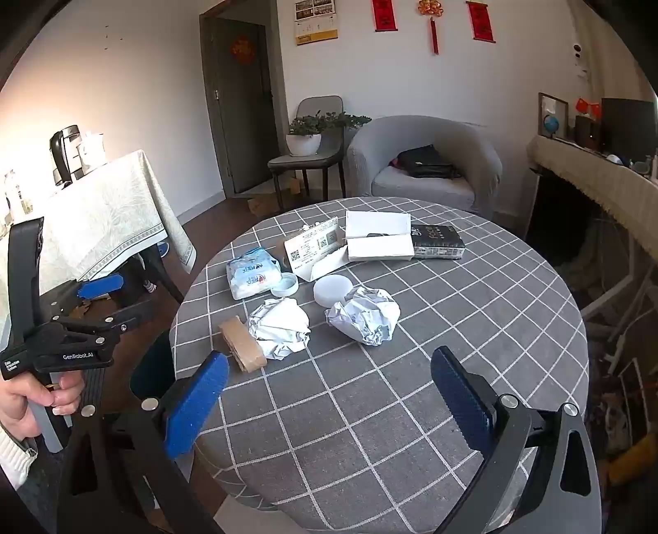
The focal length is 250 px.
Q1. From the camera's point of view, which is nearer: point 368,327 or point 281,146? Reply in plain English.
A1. Of point 368,327 and point 281,146, nearest the camera position is point 368,327.

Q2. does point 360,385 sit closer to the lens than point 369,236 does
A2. yes

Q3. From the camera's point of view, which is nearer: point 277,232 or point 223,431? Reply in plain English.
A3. Between point 277,232 and point 223,431, the one that comes first in depth is point 223,431.

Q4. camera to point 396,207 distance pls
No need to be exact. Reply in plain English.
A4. The estimated depth of point 396,207 from the camera is 423 mm.

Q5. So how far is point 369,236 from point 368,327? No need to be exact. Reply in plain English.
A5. A string stretched from point 369,236 to point 368,327 would measure 127 mm.

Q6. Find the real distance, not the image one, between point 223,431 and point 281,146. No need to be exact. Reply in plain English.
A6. Measured point to point, point 223,431 and point 281,146 are 3147 mm apart.

